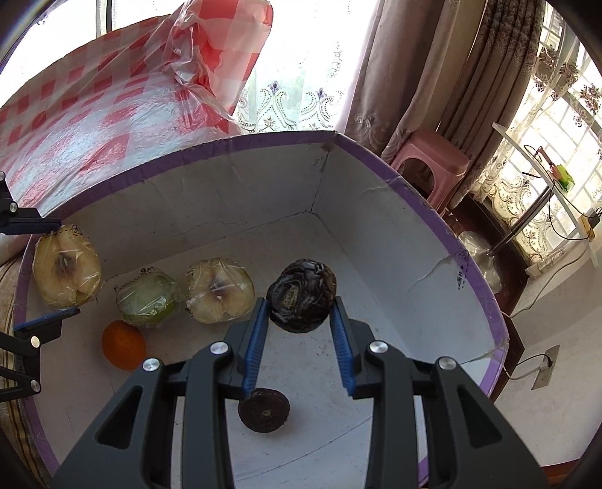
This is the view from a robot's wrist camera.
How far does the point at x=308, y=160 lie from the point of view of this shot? That's 22.0 centimetres.
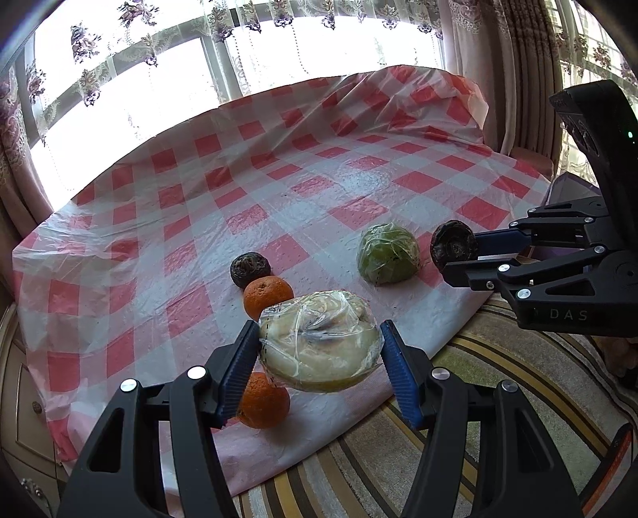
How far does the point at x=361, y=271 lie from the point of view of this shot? That's 21.6 centimetres.
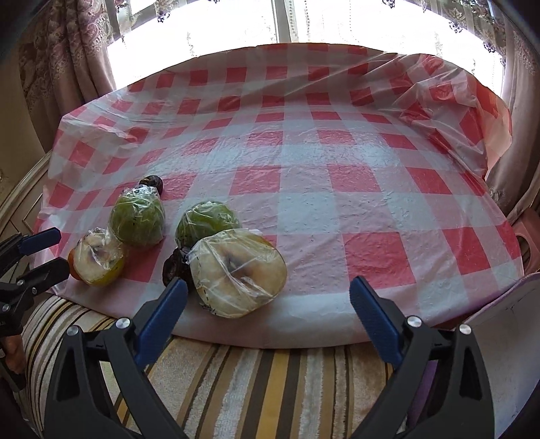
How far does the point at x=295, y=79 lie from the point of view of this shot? That's 44.4 centimetres.
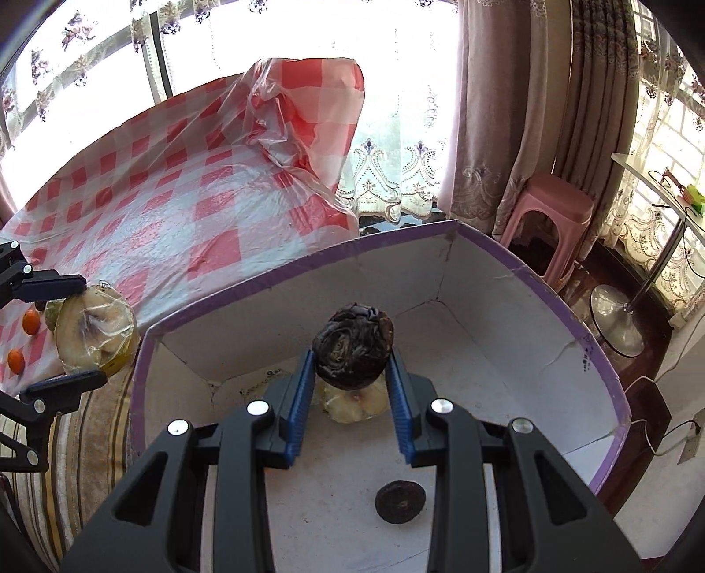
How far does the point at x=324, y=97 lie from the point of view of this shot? That's 30.4 centimetres.
